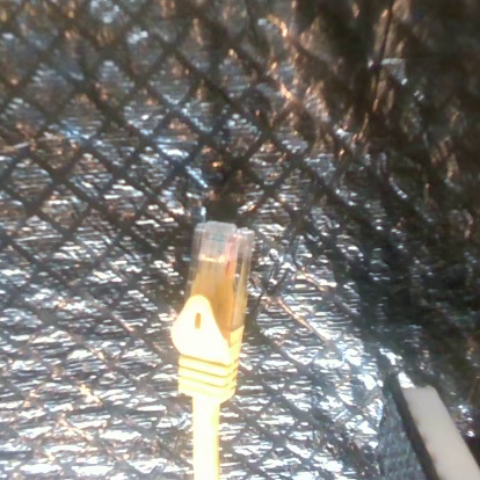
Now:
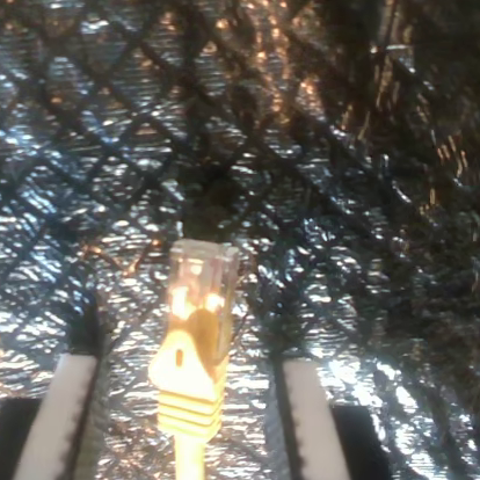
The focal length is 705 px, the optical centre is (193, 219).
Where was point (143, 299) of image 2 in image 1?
[170, 281]
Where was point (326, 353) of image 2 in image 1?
[333, 334]
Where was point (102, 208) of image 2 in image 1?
[137, 192]
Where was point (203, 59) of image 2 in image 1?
[226, 65]
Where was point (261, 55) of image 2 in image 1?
[274, 63]
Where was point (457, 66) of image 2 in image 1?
[444, 79]
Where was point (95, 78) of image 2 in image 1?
[136, 79]
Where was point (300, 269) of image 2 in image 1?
[309, 254]
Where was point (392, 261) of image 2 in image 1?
[391, 251]
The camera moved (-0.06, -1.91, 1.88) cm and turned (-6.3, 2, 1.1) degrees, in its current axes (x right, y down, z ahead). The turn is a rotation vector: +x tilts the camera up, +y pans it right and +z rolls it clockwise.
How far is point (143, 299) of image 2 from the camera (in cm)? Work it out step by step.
Same point in image 1: (170, 281)
Lens distortion: small
Without the rotation = (170, 281) rotated by (6.3, -2, -1.1) degrees = (146, 204)
Shift in y = 204 - 299 = -95 px
Pixels from centre = 204 - 219 = -15 px
Depth = (focal length * move down - pixels from centre * move ahead) / shift = (705 * (-1.91) - (-15) * 1.88) / (-95) = (-1346.55 - (-28.2)) / (-95) = -1318.35 / (-95) = 13.9 cm
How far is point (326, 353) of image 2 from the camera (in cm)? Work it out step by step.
Same point in image 1: (333, 334)
Lens distortion: small
Without the rotation = (333, 334) rotated by (6.3, -2, -1.1) degrees = (308, 253)
Shift in y = 253 - 353 = -100 px
Pixels from centre = 253 - 219 = 34 px
Depth = (focal length * move down - pixels from centre * move ahead) / shift = (705 * (-1.91) - 34 * 1.88) / (-100) = (-1346.55 - 63.92) / (-100) = -1410.47 / (-100) = 14.1 cm
